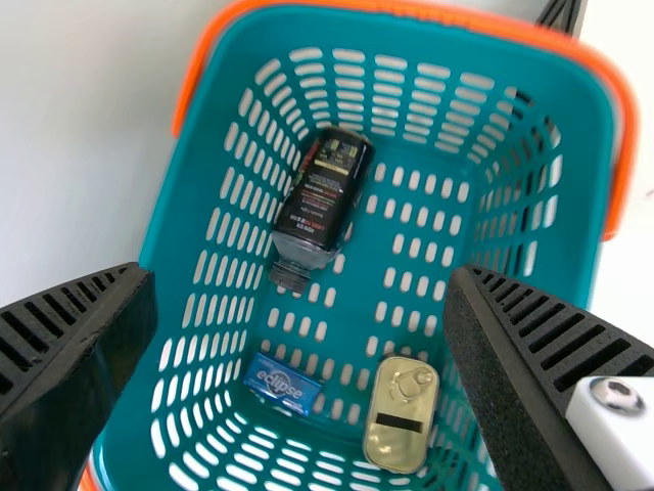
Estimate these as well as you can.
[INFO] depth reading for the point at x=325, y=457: 37.4 cm
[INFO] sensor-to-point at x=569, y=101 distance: 26.0 cm
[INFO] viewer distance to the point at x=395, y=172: 44.1 cm
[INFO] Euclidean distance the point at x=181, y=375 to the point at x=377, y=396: 17.6 cm
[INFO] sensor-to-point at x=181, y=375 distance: 30.9 cm
